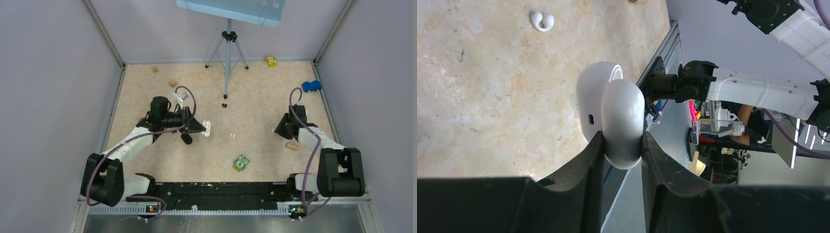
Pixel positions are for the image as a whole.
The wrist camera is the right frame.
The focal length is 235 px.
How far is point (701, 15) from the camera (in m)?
0.733
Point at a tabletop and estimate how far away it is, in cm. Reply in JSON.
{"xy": [456, 85], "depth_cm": 20.6}
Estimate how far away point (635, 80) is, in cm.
52.9
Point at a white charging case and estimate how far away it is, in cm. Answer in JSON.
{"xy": [610, 107], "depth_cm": 12.1}
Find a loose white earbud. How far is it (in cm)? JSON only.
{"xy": [542, 20], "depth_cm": 28.1}
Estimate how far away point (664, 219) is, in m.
0.065
